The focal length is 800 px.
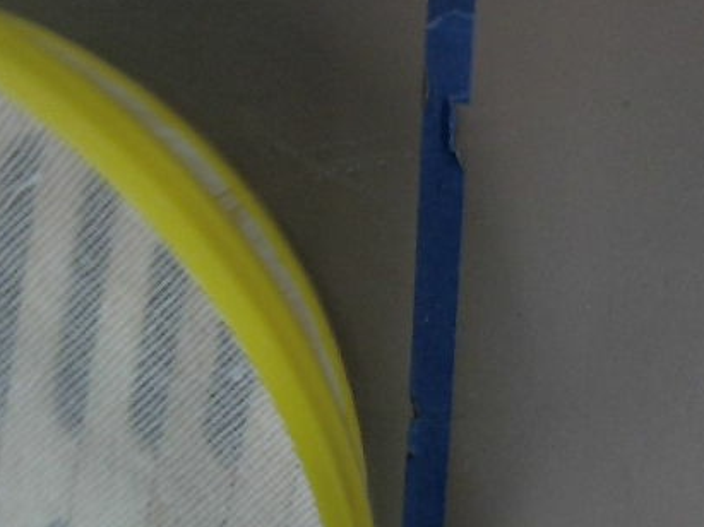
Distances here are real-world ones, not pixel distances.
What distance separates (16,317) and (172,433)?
0.040m

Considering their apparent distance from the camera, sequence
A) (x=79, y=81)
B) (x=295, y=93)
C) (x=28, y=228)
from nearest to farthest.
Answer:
(x=79, y=81)
(x=28, y=228)
(x=295, y=93)

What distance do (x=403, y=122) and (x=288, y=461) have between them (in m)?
0.077

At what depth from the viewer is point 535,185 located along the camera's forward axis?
18.1cm

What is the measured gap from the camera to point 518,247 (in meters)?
0.183

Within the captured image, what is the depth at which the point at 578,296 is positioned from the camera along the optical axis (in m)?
0.185

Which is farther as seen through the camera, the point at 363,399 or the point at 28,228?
the point at 363,399

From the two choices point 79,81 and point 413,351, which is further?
point 413,351

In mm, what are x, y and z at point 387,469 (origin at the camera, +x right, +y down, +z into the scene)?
(9, 49, 188)

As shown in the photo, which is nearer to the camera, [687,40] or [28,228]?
[28,228]

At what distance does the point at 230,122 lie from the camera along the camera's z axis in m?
0.176

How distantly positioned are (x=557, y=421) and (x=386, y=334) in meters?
0.045

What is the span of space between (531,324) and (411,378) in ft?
0.098

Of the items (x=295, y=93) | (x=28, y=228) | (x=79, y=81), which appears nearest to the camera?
(x=79, y=81)

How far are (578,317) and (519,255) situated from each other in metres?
0.020

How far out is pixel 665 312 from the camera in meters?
0.186

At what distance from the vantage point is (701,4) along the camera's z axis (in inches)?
7.02

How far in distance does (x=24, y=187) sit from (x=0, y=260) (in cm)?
1.6

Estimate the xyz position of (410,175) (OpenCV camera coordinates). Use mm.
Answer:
(13, -19, 180)

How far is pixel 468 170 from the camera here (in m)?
0.180

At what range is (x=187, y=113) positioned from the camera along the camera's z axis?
0.575 feet

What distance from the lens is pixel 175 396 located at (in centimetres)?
16.0

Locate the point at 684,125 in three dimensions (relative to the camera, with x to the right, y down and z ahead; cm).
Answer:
(7.2, -3.0, 18.1)
